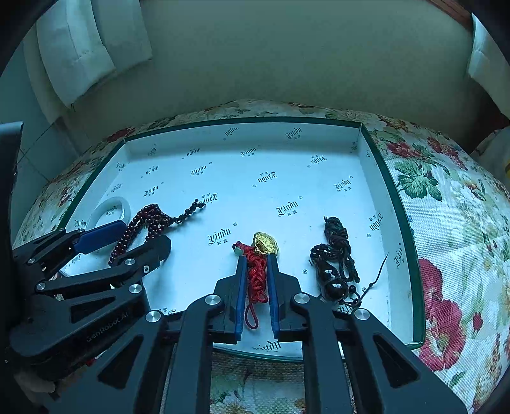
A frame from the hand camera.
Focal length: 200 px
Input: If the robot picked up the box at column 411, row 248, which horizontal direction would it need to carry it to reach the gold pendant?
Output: Left
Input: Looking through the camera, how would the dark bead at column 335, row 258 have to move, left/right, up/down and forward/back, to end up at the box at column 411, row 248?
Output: Right by 1.7 inches / up by 0.3 inches / back by 1.2 inches
